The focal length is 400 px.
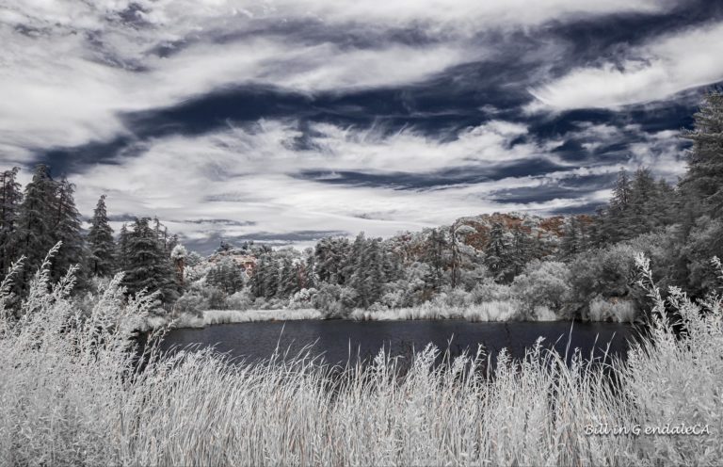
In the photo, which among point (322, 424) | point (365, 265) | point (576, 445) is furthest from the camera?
point (365, 265)

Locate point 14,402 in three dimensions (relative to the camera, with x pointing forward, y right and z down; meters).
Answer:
(3.94, -3.39, 1.65)

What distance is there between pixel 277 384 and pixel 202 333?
33575mm

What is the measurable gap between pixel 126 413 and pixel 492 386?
463 cm

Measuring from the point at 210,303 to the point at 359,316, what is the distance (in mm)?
25197

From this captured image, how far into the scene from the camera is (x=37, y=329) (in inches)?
221

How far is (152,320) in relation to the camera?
38594 mm

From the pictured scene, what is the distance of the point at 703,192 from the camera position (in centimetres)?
2358

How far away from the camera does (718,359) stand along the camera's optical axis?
4.48 metres

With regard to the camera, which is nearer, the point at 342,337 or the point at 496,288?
the point at 342,337

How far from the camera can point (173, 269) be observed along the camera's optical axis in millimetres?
42562

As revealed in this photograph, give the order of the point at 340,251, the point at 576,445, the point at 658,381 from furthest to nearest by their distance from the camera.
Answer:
the point at 340,251 → the point at 576,445 → the point at 658,381

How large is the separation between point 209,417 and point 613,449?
182 inches

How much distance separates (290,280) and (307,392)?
6816 cm

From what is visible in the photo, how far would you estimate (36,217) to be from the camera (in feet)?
89.9

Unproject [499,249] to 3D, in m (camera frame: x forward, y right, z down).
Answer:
(66.50, 22.74, 2.56)

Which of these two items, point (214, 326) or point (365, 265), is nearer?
point (214, 326)

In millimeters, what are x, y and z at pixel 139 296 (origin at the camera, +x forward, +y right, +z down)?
(4957, -2725, 769)

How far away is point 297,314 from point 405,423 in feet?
174

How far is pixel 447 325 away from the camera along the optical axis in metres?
35.7

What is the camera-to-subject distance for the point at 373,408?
16.1 ft

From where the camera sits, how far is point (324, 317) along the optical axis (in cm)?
5416

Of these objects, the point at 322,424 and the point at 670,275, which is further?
the point at 670,275
